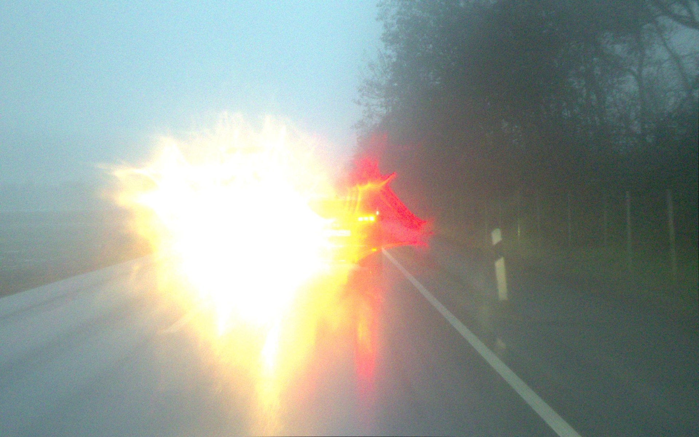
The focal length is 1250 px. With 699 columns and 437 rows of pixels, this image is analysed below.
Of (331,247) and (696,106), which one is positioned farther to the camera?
(696,106)

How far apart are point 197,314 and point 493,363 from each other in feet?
17.8

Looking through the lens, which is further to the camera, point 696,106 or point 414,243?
point 696,106

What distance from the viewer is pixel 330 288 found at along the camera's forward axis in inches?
898

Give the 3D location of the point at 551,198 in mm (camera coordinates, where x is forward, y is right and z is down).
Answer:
(43098, 7042, -543)

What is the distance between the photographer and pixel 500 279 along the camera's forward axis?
1789 cm

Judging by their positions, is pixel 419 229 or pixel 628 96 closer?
pixel 419 229

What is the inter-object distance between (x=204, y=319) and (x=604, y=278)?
37.7 ft

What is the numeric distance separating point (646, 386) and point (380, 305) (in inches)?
461

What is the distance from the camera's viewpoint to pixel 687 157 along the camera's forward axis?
27185 mm

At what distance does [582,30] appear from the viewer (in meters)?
31.2

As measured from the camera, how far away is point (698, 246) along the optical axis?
25.5m

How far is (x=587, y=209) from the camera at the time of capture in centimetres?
3510

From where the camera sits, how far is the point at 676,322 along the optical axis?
58.1 feet

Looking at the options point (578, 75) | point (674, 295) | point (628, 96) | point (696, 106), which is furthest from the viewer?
point (578, 75)

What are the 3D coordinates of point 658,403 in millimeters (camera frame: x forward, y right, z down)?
(10045, 2507, 1517)

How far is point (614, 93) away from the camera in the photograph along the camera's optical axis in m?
32.4

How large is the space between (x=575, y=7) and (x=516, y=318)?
690cm

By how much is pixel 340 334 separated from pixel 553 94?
1427cm

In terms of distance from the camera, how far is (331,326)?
75.0ft

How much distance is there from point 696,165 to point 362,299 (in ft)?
29.6

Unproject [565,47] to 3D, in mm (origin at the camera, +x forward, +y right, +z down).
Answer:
(31905, 5580, -4225)

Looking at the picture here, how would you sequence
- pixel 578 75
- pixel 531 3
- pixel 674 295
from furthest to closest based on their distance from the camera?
pixel 578 75
pixel 531 3
pixel 674 295
